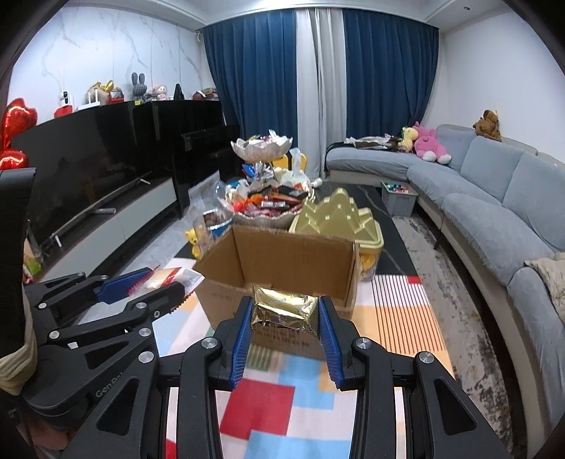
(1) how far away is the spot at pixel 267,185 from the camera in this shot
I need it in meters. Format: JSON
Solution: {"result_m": 0.743}
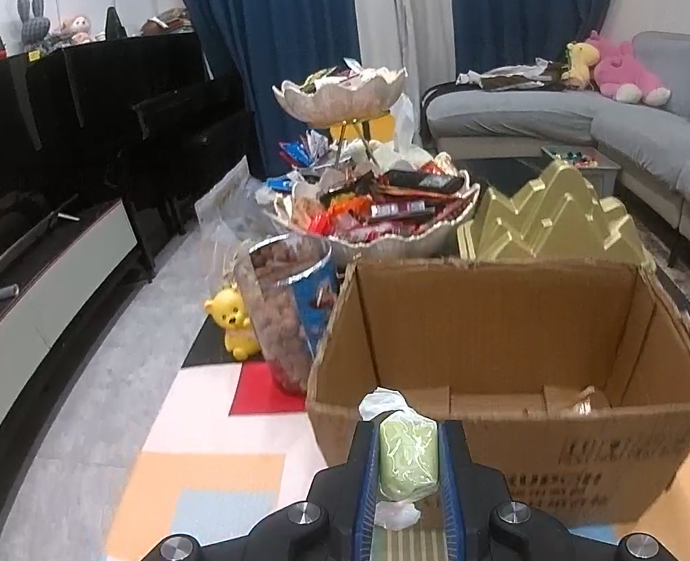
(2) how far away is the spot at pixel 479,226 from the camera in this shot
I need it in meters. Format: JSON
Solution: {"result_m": 0.407}
